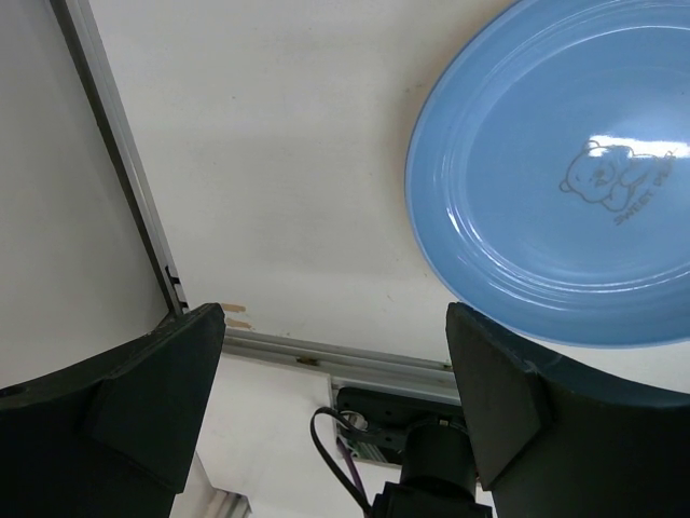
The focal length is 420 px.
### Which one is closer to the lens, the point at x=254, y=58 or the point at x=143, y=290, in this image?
The point at x=254, y=58.

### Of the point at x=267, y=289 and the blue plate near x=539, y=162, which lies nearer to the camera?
The blue plate near x=539, y=162.

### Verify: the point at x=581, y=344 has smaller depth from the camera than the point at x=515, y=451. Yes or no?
No.

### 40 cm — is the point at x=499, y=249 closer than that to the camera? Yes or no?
Yes.

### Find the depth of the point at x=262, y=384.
Roughly 41.7 cm.

